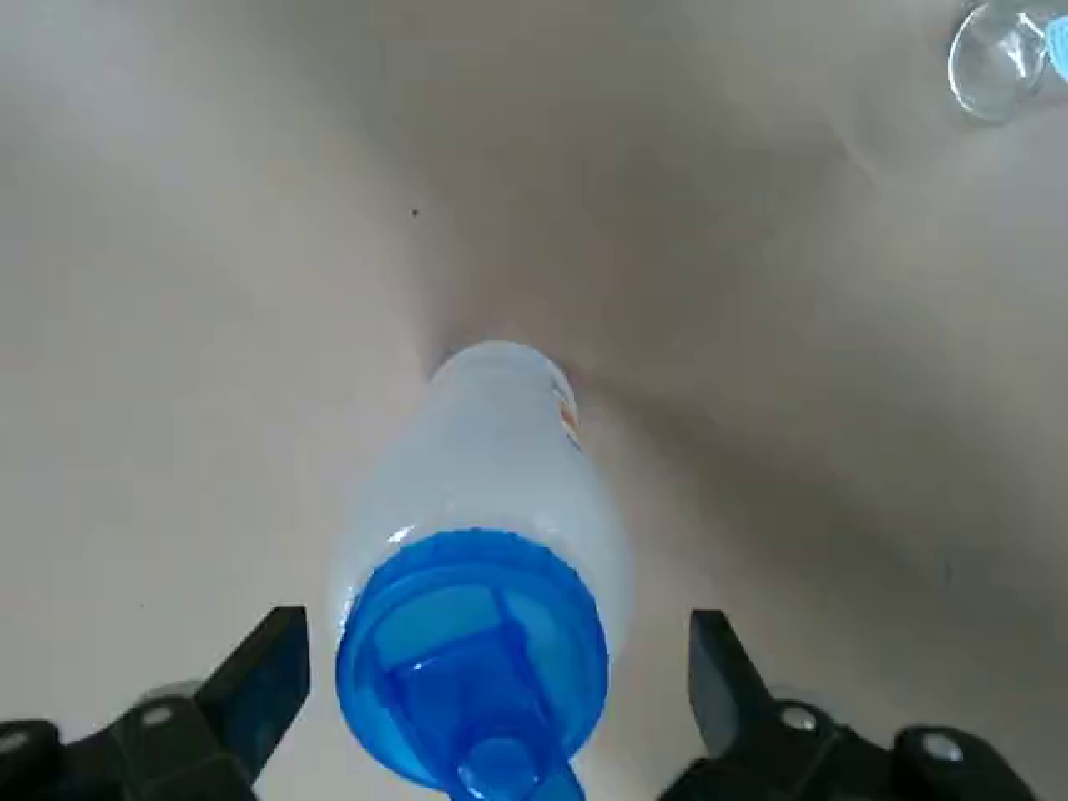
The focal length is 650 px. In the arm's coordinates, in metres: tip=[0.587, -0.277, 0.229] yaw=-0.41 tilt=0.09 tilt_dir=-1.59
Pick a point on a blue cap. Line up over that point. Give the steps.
Blue cap: at (471, 653)
Spot straight below the gripper: (502, 619)
Gap right in the image ≈ -0.006 m
Gap up in the image ≈ 0.005 m (measured parallel to the ground, though from here the point appears below the landing spot)
Image right, in the arm's axes = (cos(yaw), sin(yaw)) = (cos(-0.41), sin(-0.41)) = (0.917, -0.399)
Image up, in the arm's axes = (-sin(yaw), cos(yaw)) = (0.399, 0.917)
Move = gap right * image right + gap up * image up = -0.006 * (0.917, -0.399) + 0.005 * (0.399, 0.917) = (-0.004, 0.007) m
Goal = tip + move = (0.587, -0.277) + (-0.004, 0.007) = (0.583, -0.270) m
Distance to move = sqrt((-0.004)^2 + 0.007^2) = 0.008 m
Lined up to begin with (within 0.02 m)? 0.008 < 0.02, so yes
